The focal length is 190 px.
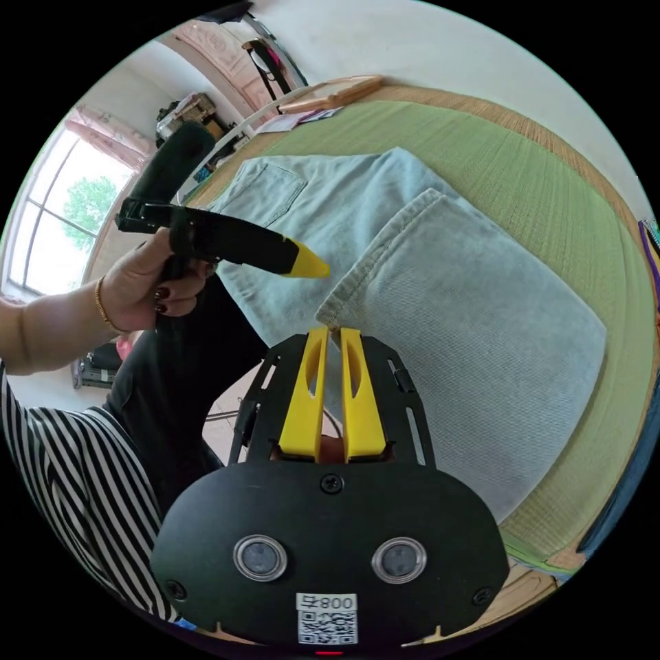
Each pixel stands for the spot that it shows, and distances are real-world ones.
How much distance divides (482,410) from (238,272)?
45.2cm

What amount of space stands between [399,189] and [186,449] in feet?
2.003

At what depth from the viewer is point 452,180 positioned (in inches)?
10.24

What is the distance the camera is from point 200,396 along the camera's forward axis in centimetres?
35.7

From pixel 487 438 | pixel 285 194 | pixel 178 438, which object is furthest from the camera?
pixel 285 194

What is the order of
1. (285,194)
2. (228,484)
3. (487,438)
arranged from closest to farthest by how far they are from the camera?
(228,484) → (487,438) → (285,194)

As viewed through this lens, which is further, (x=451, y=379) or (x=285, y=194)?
(x=285, y=194)

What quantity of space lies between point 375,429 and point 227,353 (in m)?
0.441

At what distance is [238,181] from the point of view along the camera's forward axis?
0.444 metres

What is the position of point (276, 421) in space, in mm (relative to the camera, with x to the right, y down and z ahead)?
(-22, 32, 67)

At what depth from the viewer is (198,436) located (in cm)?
31.7

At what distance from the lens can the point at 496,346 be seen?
0.185 metres

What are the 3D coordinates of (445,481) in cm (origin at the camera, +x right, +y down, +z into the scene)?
(3.4, 4.5, 4.4)

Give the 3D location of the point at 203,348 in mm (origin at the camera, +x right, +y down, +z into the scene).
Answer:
(-281, 26, 362)

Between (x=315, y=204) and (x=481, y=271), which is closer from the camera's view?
(x=481, y=271)

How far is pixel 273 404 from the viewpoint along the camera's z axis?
73 millimetres

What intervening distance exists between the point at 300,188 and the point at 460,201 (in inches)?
13.36

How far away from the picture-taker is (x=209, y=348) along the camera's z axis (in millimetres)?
373

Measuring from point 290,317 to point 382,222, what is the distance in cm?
21.0

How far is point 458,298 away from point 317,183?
375mm

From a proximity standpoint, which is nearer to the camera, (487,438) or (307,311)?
(487,438)

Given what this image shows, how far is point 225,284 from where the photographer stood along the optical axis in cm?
33.6

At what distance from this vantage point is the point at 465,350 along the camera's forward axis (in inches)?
7.79
